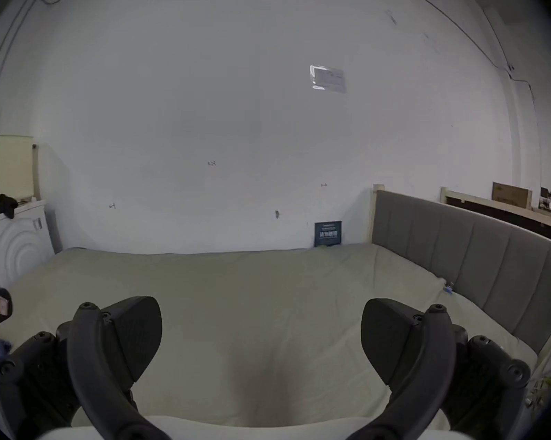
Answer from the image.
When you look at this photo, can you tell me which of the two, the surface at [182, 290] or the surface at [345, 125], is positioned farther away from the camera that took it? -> the surface at [345, 125]
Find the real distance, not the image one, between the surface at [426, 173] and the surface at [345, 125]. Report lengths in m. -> 0.78 metres
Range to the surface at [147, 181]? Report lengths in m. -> 0.89 metres
